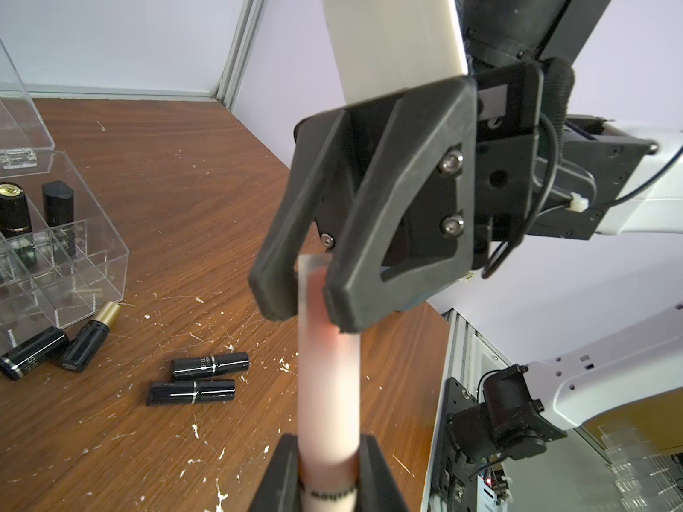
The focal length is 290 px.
the spot at pixel 498,400 depth: 381mm
the spot at pixel 393,219 vs the spot at pixel 36,353 nearer: the spot at pixel 393,219
the spot at pixel 289,197 vs the spot at pixel 154,353 farther: the spot at pixel 154,353
straight-line distance the spot at pixel 36,353 to the spot at pixel 386,187: 300mm
farther from camera (the spot at pixel 386,187 vs the spot at pixel 210,330): the spot at pixel 210,330
the spot at pixel 393,219–the spot at pixel 210,330 distance: 305mm
